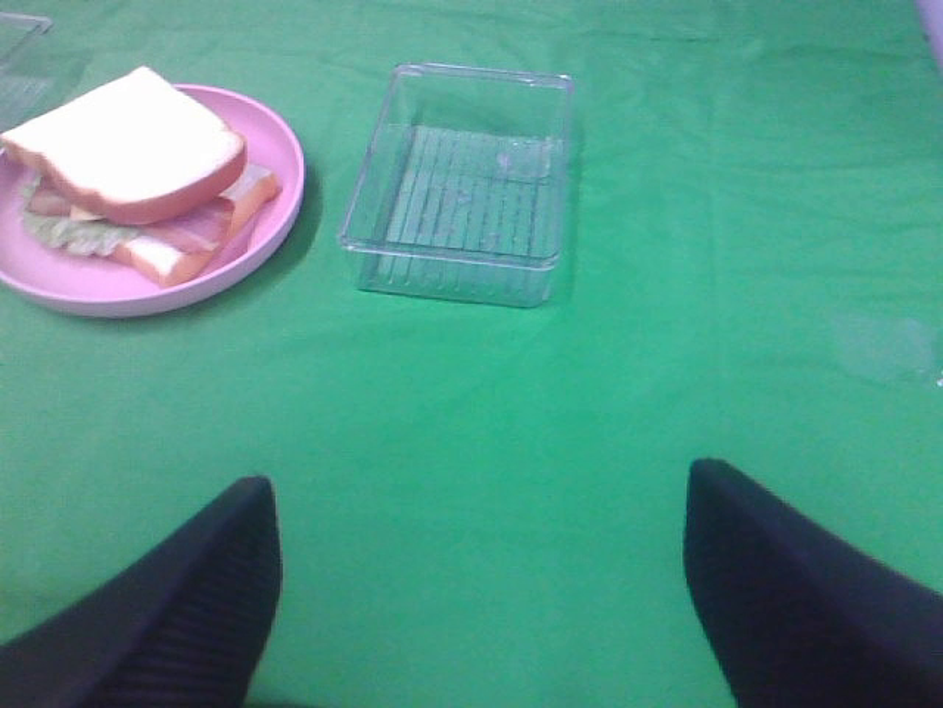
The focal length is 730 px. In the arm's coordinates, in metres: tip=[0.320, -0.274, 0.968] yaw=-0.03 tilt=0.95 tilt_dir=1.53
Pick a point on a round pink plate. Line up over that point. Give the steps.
Round pink plate: pixel (61, 280)
Where the gripper would land: (447, 705)
Offset right in the image ≈ -0.240 m
Offset up in the image ≈ 0.236 m
Image right, in the arm's axes = (cos(yaw), sin(yaw)) = (cos(-0.03), sin(-0.03)) = (1.000, -0.030)
Image up, in the arm's axes = (-sin(yaw), cos(yaw)) = (0.030, 1.000)
Move = offset right · image right + offset up · image up = -0.240 · (1.000, -0.030) + 0.236 · (0.030, 1.000) = (-0.233, 0.243) m
Target = tip + move = (0.320, -0.274) + (-0.233, 0.243) = (0.087, -0.031) m
Length of the move = √((-0.233)² + 0.243²) = 0.337 m
Lined up to begin with (within 0.02 m)? 0.337 ≥ 0.02, so no
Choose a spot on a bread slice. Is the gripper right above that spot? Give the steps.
Bread slice: pixel (133, 151)
Where the gripper would land: (447, 705)
Offset right in the image ≈ -0.200 m
Offset up in the image ≈ 0.305 m
Image right, in the arm's axes = (cos(yaw), sin(yaw)) = (cos(-0.03), sin(-0.03)) = (1.000, -0.030)
Image up, in the arm's axes = (-sin(yaw), cos(yaw)) = (0.030, 1.000)
Move = offset right · image right + offset up · image up = -0.200 · (1.000, -0.030) + 0.305 · (0.030, 1.000) = (-0.191, 0.311) m
Target = tip + move = (0.320, -0.274) + (-0.191, 0.311) = (0.129, 0.037) m
Length of the move = √((-0.191)² + 0.311²) = 0.365 m
Lined up (within 0.02 m)? 0.365 ≥ 0.02, so no
